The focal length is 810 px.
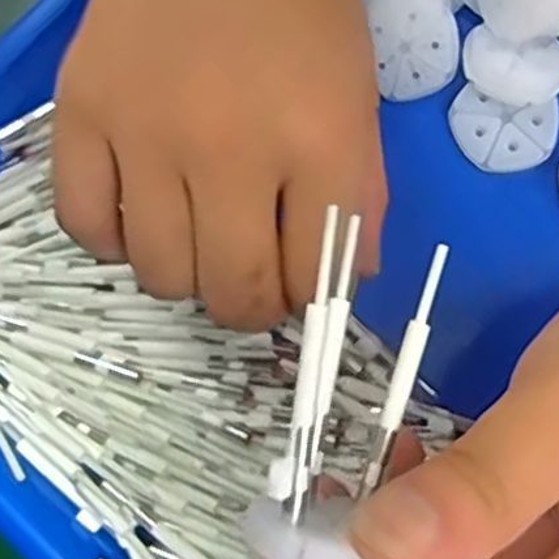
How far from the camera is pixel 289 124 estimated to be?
21.4cm

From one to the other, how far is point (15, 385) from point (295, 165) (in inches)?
5.32

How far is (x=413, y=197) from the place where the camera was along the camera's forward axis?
296 millimetres

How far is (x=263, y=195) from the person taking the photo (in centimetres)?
22.0

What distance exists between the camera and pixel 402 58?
0.931 ft

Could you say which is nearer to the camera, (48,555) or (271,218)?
(271,218)

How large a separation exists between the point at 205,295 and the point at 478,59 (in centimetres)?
13.1

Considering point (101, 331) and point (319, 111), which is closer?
point (319, 111)

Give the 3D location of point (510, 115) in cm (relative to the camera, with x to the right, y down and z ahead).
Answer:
(8.3, -5.9, 28.2)

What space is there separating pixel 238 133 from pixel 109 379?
0.109m

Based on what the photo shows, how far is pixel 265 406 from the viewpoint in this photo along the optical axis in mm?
273

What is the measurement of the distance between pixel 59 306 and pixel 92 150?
83mm

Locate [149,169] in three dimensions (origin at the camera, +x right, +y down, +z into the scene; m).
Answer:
(-0.034, -0.030, 0.222)

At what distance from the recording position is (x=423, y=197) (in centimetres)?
29.6

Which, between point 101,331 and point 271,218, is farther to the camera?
point 101,331

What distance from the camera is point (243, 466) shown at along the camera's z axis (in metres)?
0.273

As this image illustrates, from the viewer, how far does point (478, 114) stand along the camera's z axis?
0.934ft

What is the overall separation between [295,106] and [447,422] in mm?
124

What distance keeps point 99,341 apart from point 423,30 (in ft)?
0.511

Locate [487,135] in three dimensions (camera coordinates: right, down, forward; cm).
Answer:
(7.5, -5.2, 28.4)

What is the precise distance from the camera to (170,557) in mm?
274
